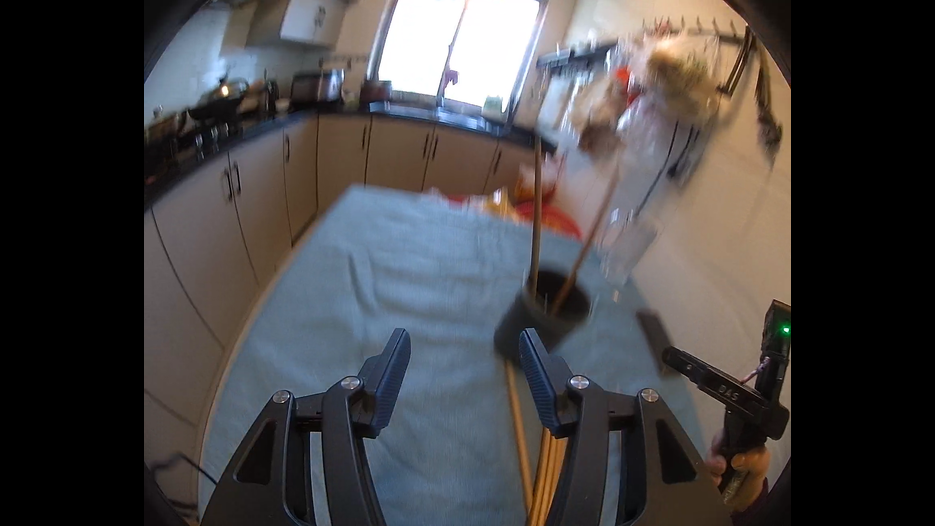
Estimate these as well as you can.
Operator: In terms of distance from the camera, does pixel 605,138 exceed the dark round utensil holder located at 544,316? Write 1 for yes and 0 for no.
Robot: 1
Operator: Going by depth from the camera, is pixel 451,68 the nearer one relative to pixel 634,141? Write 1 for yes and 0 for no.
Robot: 0
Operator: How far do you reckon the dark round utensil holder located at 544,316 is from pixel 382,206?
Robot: 15.1 in.
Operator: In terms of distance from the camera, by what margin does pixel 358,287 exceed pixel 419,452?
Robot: 4.9 in.
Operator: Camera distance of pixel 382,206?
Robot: 18.4 in.
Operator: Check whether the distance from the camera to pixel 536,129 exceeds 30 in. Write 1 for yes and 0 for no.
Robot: 1
